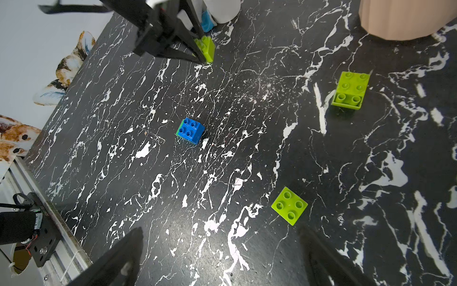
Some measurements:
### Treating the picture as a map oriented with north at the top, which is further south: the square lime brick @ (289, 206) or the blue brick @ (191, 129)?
The square lime brick

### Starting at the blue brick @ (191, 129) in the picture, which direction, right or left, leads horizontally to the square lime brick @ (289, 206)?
Right

